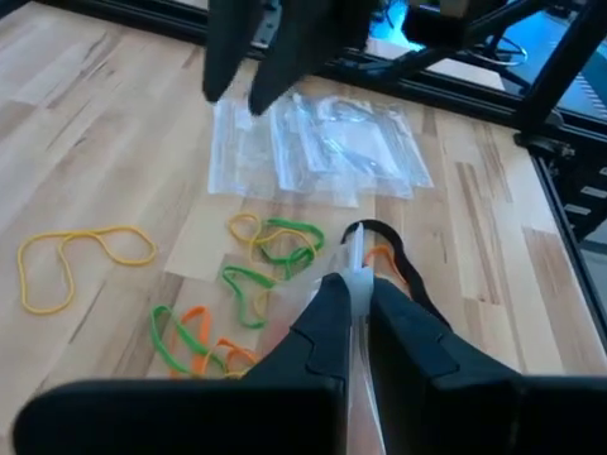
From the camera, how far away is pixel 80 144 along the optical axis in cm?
41.3

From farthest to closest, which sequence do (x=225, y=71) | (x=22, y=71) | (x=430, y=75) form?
(x=430, y=75) > (x=22, y=71) > (x=225, y=71)

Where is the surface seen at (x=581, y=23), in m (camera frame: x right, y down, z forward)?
(0.343, -0.253, 0.488)

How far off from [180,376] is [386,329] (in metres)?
0.246

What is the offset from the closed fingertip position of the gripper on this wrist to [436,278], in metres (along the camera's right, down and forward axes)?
(0.113, 0.029, 0.277)

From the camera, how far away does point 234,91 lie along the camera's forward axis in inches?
20.34

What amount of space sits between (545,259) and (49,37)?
65.3 cm

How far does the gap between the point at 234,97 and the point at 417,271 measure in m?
0.304

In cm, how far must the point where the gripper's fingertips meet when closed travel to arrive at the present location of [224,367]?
21.1

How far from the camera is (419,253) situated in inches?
15.85

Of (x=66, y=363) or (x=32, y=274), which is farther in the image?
(x=32, y=274)

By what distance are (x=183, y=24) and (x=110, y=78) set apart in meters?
0.149

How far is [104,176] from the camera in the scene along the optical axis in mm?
392

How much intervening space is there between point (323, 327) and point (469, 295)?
0.346 meters

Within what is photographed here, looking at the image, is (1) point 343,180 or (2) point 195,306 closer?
(2) point 195,306

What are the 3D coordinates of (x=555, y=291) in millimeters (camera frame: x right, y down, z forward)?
(258, 65, 404)

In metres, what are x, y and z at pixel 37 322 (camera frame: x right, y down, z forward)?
(-0.186, 0.067, 0.292)

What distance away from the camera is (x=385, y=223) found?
1.383 feet

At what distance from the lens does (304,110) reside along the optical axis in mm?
517

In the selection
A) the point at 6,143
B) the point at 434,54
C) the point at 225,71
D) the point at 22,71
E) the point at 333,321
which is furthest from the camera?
the point at 434,54

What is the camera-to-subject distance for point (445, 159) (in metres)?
0.519

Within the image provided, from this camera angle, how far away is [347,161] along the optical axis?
0.471 metres

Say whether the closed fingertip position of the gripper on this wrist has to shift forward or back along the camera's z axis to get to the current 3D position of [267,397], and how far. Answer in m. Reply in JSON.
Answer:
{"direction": "back", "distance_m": 0.074}

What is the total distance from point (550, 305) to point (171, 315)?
0.352 metres

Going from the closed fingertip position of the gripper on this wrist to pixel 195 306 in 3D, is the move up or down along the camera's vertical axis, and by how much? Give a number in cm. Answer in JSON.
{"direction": "down", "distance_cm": 4.2}

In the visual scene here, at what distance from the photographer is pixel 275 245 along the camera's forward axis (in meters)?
0.374

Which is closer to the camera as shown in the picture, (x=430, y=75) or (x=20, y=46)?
(x=20, y=46)
